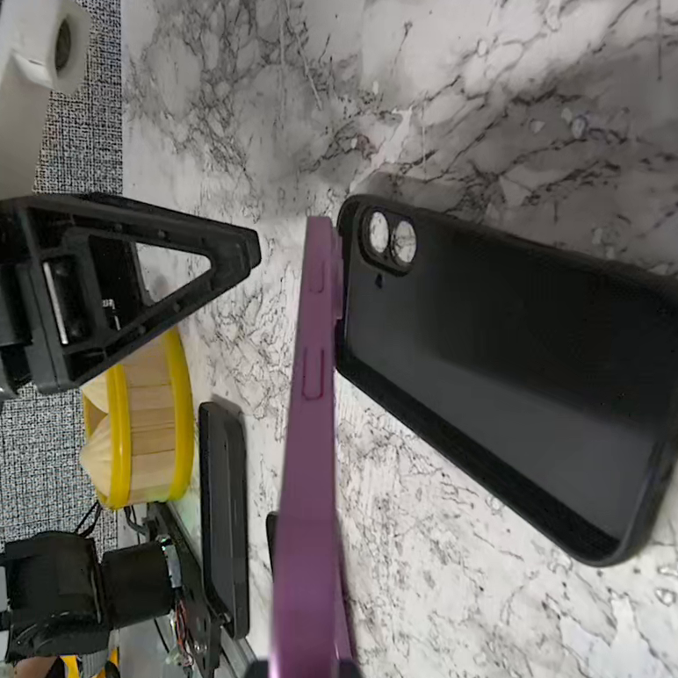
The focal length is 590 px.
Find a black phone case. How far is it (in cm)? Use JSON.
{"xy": [532, 354], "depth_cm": 17.4}
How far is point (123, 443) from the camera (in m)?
0.466
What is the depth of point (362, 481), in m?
0.269
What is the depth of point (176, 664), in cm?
54.6
